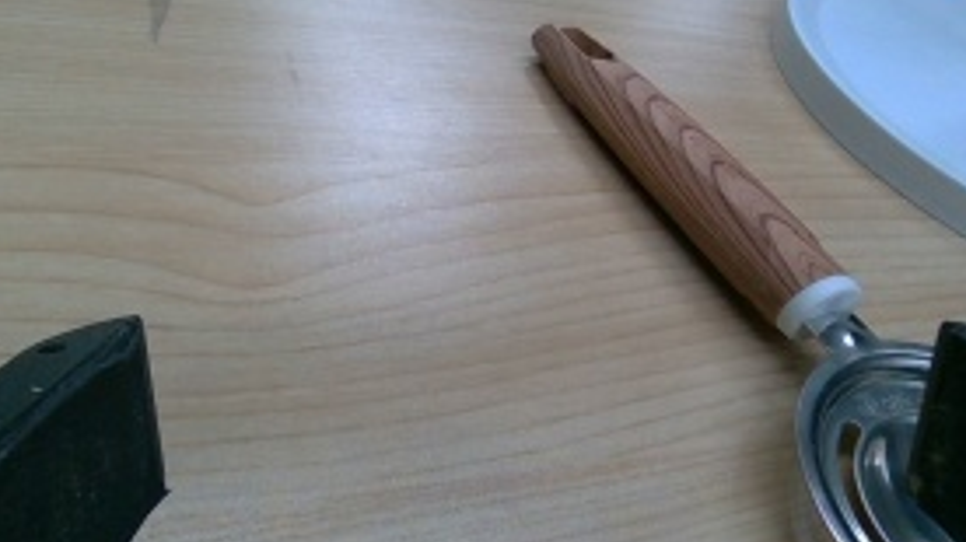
Teleop here, how wide is the handle so I can set the jaws in metres?
=> 0.019
